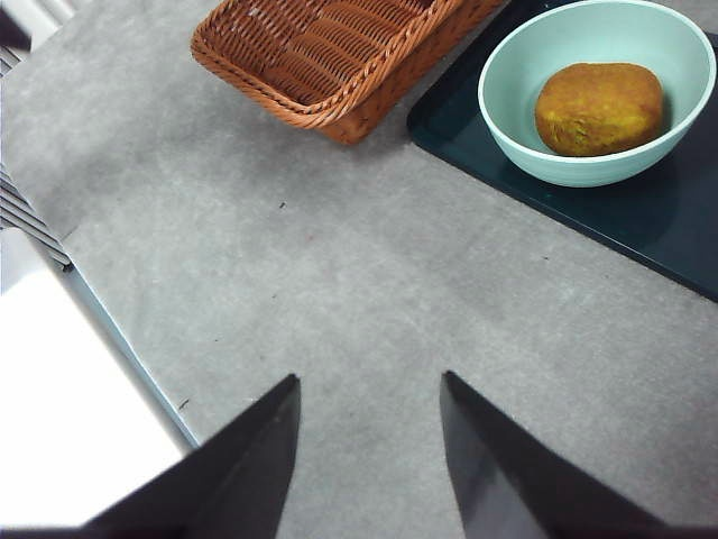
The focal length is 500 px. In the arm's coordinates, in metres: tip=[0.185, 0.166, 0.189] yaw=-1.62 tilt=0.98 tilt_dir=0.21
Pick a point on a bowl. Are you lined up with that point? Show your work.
Bowl: at (527, 125)
Where the gripper would land if lowered straight down: (482, 493)
Offset right in the picture ≈ 0.058 m
Offset up in the picture ≈ 0.212 m
Picture right, in the arm's axes = (cos(yaw), sin(yaw)) = (cos(-1.62), sin(-1.62)) = (-0.049, -0.999)
Picture up, in the arm's axes = (-sin(yaw), cos(yaw)) = (0.999, -0.049)
Move = offset right · picture right + offset up · picture up = 0.058 · (-0.049, -0.999) + 0.212 · (0.999, -0.049) = (0.209, -0.068) m
Target = tip + move = (0.185, 0.166) + (0.209, -0.068) = (0.394, 0.098) m
Length of the move = √(0.209² + (-0.068)²) = 0.220 m
Lined up (within 0.02 m)? 0.220 ≥ 0.02, so no
